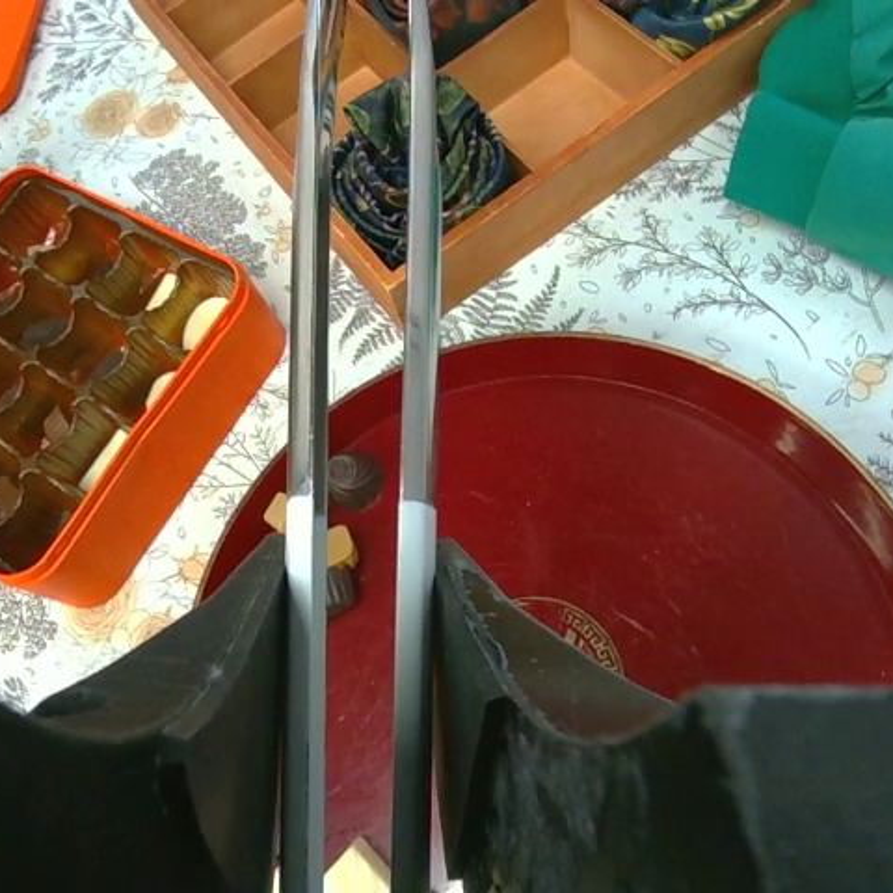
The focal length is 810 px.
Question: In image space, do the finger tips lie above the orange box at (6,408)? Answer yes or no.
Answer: No

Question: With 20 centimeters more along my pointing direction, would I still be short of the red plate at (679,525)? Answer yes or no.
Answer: No

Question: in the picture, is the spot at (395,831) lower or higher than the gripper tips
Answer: Lower

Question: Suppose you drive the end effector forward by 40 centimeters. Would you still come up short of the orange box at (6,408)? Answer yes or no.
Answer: No

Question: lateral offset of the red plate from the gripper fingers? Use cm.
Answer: Right: 13.3 centimeters

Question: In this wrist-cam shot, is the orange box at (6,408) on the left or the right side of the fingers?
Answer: Left

